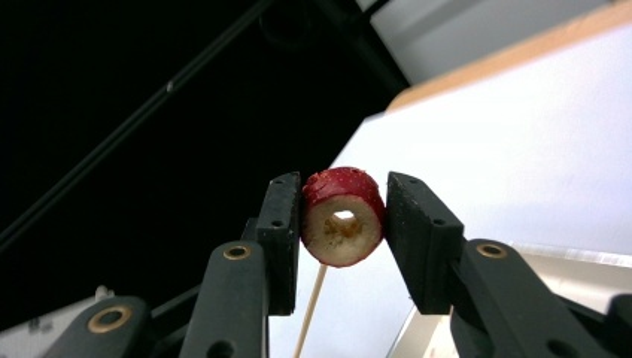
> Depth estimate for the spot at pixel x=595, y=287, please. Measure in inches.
6.1 inches.
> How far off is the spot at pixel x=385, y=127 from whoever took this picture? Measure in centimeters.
52.3 centimeters.
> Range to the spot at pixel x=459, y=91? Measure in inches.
16.5 inches.
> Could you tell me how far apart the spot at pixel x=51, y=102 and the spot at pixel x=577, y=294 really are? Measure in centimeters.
133.2 centimeters.
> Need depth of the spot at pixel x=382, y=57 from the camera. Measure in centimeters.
158.8 centimeters.
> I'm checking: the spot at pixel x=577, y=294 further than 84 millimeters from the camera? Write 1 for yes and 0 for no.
1
